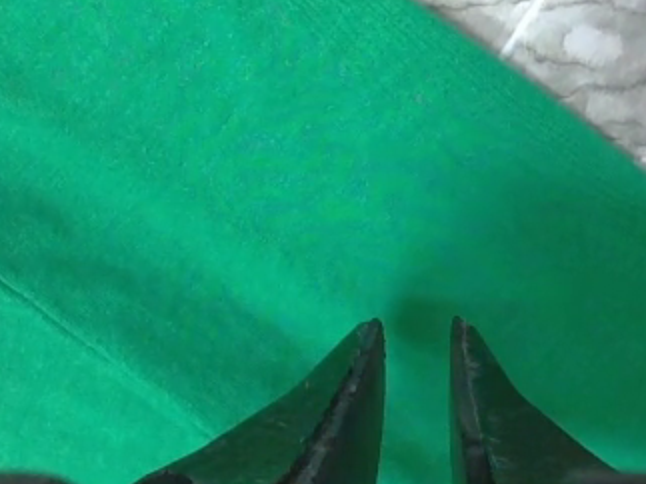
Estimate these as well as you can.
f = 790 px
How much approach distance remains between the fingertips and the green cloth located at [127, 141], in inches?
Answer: 1.1 inches
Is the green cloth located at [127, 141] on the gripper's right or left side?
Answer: left
